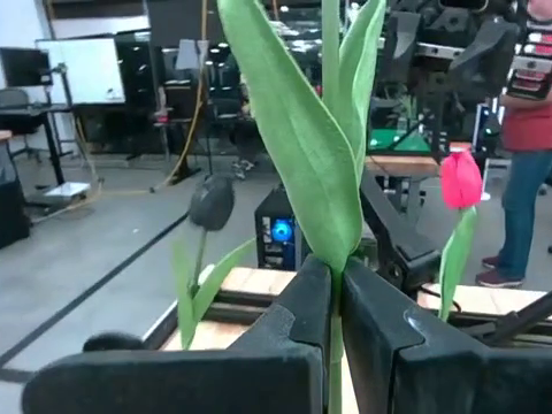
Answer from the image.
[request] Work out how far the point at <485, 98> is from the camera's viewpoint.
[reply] approx. 31cm
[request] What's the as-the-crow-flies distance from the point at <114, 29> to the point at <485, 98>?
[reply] approx. 560cm
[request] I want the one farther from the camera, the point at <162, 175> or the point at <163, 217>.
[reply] the point at <162, 175>
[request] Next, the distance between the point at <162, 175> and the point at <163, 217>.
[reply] approx. 152cm
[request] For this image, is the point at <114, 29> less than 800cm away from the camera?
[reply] yep
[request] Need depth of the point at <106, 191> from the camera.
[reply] approx. 452cm
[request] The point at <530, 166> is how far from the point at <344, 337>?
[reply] approx. 220cm
